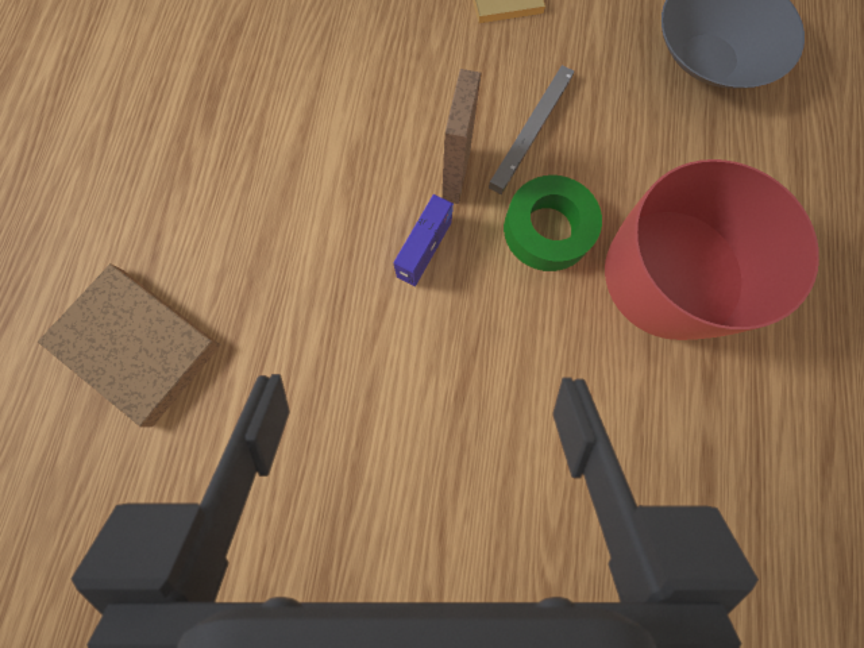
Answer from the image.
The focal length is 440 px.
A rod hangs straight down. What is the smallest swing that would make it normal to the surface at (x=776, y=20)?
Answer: 46°
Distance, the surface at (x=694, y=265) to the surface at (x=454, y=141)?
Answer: 7.1in
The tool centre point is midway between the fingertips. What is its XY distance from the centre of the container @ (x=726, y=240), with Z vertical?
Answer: 7.3in
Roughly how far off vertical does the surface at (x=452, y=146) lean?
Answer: 0°
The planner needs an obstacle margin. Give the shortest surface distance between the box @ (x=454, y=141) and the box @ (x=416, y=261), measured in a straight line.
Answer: 0.5in
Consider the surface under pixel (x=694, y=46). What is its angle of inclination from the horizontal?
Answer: 1°
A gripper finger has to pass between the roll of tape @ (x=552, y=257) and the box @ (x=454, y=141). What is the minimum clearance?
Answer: 1.3in
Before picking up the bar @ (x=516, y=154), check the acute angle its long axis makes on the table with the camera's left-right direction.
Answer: 60°
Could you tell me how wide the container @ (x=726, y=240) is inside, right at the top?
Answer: 3.8in
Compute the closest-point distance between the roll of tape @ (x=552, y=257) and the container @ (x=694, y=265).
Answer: 0.4in
